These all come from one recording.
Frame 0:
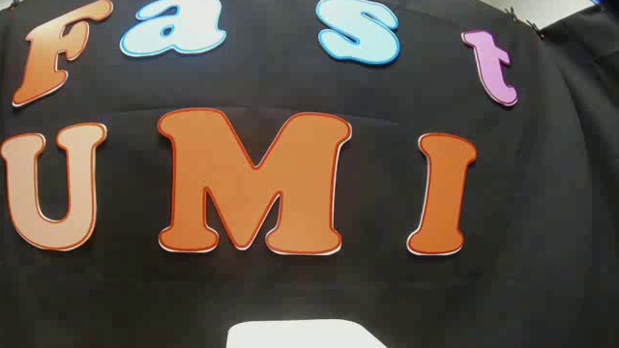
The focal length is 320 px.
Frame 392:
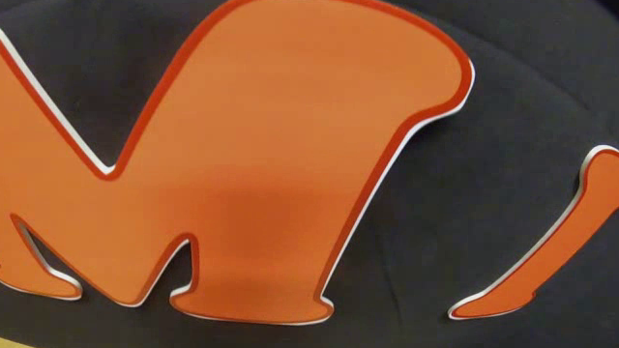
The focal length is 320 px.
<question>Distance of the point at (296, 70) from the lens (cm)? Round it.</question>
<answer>13</answer>
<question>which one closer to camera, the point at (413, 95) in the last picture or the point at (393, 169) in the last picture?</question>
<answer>point at (413, 95) in the last picture</answer>
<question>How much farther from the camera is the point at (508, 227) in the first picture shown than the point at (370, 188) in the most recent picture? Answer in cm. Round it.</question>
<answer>52</answer>
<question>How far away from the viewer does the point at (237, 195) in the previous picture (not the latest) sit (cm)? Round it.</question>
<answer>55</answer>
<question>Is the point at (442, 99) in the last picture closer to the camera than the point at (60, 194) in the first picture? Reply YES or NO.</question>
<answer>YES</answer>
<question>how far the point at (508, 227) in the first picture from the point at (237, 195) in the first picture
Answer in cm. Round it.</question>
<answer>68</answer>
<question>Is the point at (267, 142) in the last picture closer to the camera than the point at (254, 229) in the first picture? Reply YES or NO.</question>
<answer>YES</answer>
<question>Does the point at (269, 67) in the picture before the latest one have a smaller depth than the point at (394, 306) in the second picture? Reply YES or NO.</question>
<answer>NO</answer>
